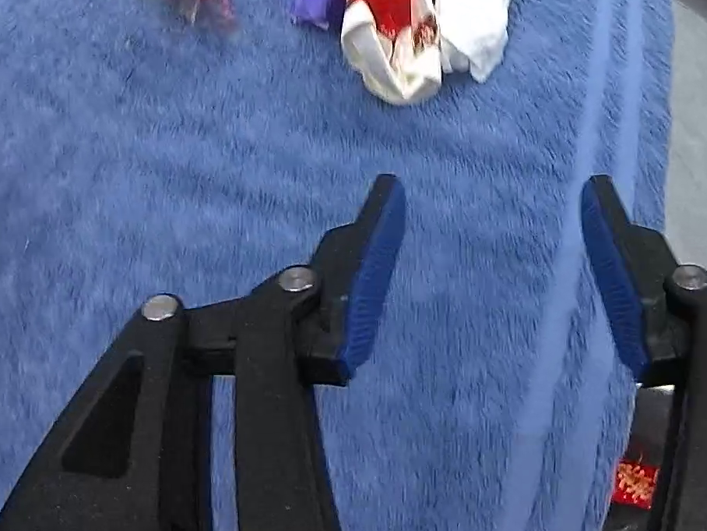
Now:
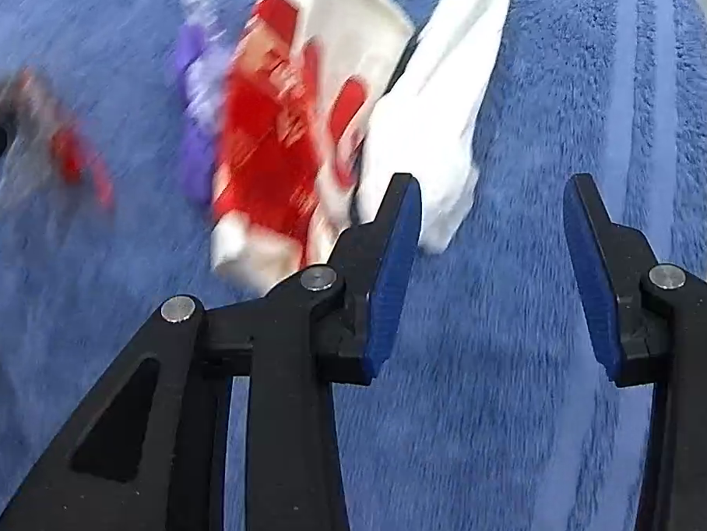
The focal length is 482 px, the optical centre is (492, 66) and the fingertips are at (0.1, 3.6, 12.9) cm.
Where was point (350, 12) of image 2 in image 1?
out of view
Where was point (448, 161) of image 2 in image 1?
[494, 13]
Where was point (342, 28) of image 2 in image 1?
out of view
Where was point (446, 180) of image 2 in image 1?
[493, 23]
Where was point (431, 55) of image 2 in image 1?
out of view
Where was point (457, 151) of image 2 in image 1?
[500, 8]
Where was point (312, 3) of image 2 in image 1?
out of view
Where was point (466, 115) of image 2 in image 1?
out of view
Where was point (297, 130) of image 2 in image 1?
out of view
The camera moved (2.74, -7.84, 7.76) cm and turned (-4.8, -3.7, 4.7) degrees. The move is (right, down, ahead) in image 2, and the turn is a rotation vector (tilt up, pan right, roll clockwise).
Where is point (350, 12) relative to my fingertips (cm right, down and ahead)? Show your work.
Same point in image 1: out of view, so can't triangulate
Depth by eye ≈ 17.0 cm
Right of the camera ≈ -5.2 cm
Down from the camera ≈ -2.0 cm
From the fingertips = (right, down, depth) - fingertips = (-5.2, -2.0, 17.0) - (0.1, 3.6, 12.9) = (-5.3, -5.6, 4.1) cm
Would closing now pinch that exact spot? no
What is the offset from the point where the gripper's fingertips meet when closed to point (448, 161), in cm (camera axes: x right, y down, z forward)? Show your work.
Same point in image 1: (494, 13)
Lens distortion: small
Without the rotation = (494, 13) rotated by (4.8, 3.7, -4.7) degrees = (519, -30)
Parallax in y = -30 - 161 = -191 px
Pixels from centre = -30 - 66 = -96 px
Depth = (focal length · move down - pixels from centre · move ahead) / parallax = (482 · (-7.84) - (-96) · 7.76) / (-191) = (-3778.88 - (-744.96)) / (-191) = -3033.92 / (-191) = 15.9 cm
Right of the camera = (x - centre x) · depth / focal length = (448 - 492) · 15.9 / 482 = -1.5 cm
Down from the camera = (y - centre y) · depth / focal length = (161 - 66) · 15.9 / 482 = 3.1 cm
From the fingertips = (right, down, depth) - fingertips = (-1.5, 3.1, 15.9) - (0.1, 3.6, 12.9) = (-1.6, -0.5, 3.0) cm
Would closing now pinch that exact spot? no
